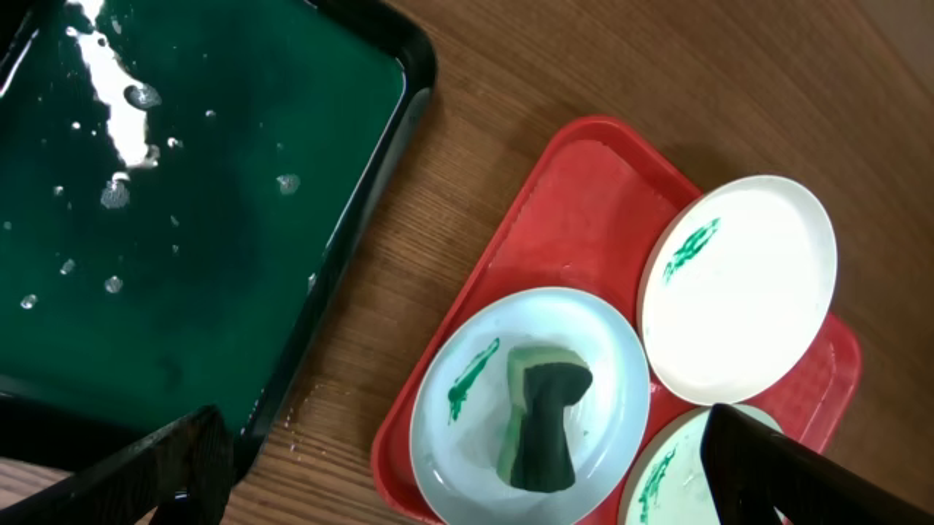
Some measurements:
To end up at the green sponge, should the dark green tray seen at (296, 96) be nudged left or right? Right
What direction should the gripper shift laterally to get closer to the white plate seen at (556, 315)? Right
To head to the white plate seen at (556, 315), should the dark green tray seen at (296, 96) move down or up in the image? Down
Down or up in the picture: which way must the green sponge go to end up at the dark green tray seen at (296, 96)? Up
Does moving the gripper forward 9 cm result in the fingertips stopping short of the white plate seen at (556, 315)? Yes
